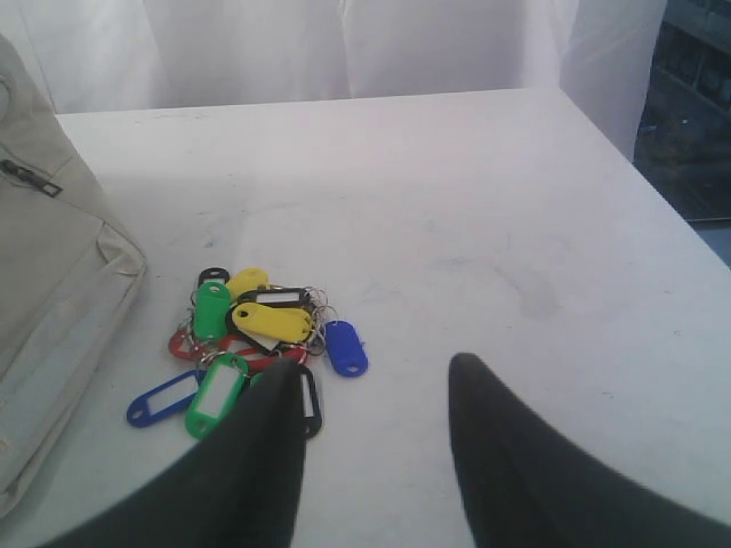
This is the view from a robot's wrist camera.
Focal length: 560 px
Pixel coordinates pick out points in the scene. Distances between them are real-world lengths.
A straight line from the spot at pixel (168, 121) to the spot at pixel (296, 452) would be 63.9 cm long.
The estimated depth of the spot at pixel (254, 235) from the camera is 46.2 cm.
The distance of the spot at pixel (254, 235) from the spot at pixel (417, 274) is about 14.3 cm.
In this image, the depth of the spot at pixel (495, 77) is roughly 77.8 cm.
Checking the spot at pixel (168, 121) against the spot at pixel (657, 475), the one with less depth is the spot at pixel (657, 475).
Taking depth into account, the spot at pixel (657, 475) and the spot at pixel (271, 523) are 24.9 cm apart.
